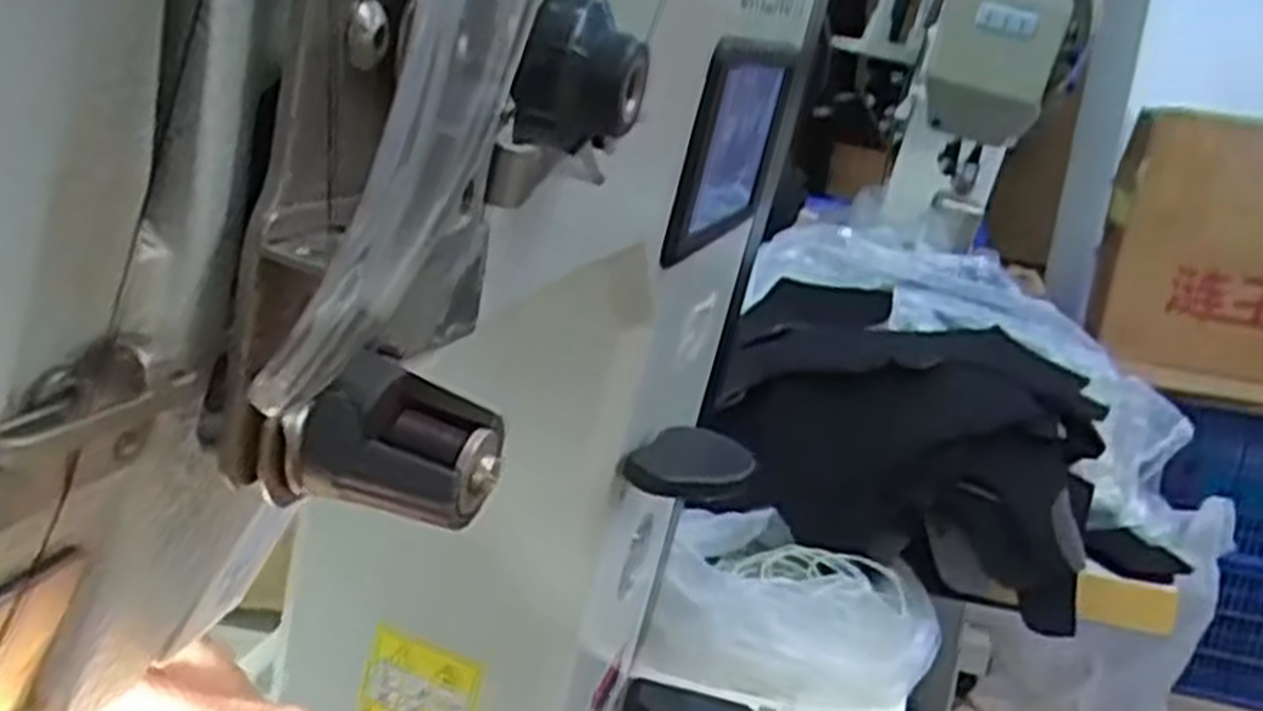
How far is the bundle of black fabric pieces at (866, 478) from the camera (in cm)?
80.3
